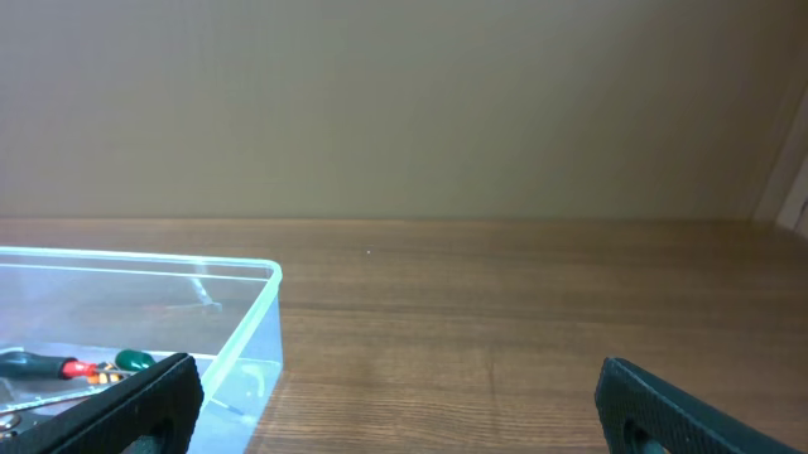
Operator: Would you say the screwdriver is left or right of the gripper?
Robot: Left
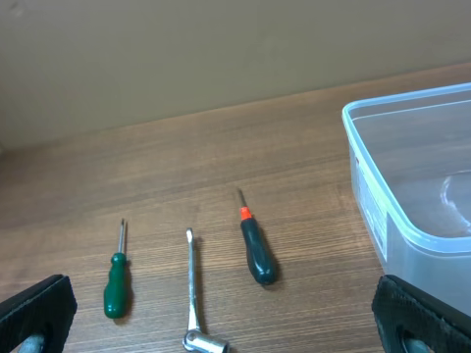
Operator: Would you say the screwdriver near column 261, row 265 is left or right of the gripper?
Robot: Right
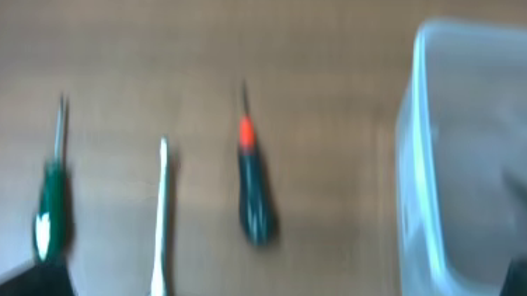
Operator: Would you say the container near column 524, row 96 is left or right of the gripper?
Robot: Right
